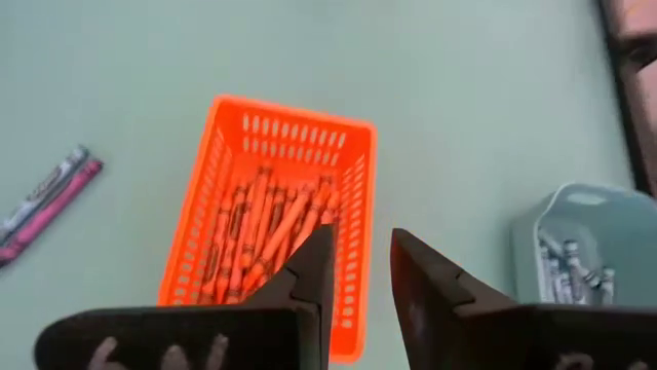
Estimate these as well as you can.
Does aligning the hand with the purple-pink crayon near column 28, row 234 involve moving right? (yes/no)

no

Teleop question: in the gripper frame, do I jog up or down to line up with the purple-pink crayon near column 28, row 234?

Move the gripper down.

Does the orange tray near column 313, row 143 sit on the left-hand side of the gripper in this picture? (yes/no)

yes

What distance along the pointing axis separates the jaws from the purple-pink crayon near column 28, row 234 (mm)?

96 mm or so.

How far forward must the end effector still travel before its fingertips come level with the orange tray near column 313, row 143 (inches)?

6.0 in along the approach axis.

